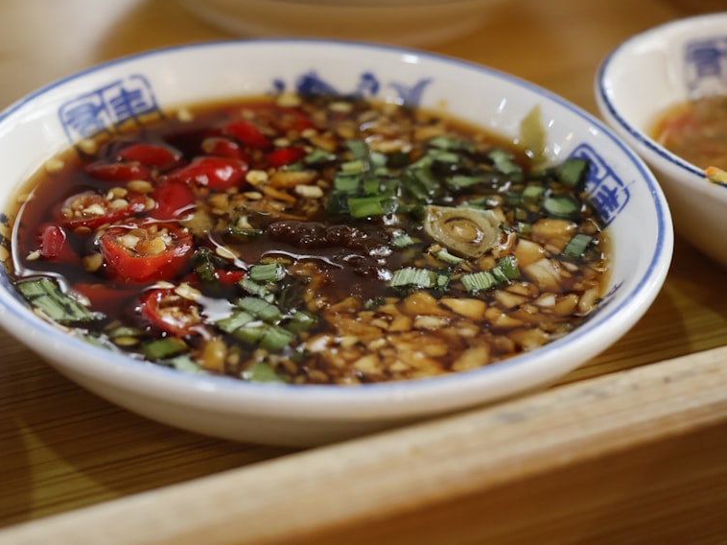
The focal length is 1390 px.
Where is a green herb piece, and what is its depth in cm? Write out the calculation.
Location: (54, 301)
Endpoints: (17, 282), (91, 320)
Apparent span = √((91 - 17)² + (320 - 282)²) = 83 px
Real span ≈ 1.3 cm
Depth = focal length × real span / apparent span = 1390 × 1.3 / 83 = 21.8 cm
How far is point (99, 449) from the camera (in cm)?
20.9
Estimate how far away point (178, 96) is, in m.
0.277
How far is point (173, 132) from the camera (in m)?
0.269
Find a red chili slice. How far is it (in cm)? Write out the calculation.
Location: (145, 250)
Endpoints: (101, 252), (192, 248)
Apparent span = √((192 - 101)² + (252 - 248)²) = 91 px
Real span ≈ 1.5 cm
Depth = focal length × real span / apparent span = 1390 × 1.5 / 91 = 22.9 cm
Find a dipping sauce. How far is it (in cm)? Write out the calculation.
Location: (310, 243)
Endpoints: (12, 233), (607, 248)
Apparent span = √((607 - 12)² + (248 - 233)²) = 595 px
Real span ≈ 10.1 cm
Depth = focal length × real span / apparent span = 1390 × 10.1 / 595 = 23.6 cm
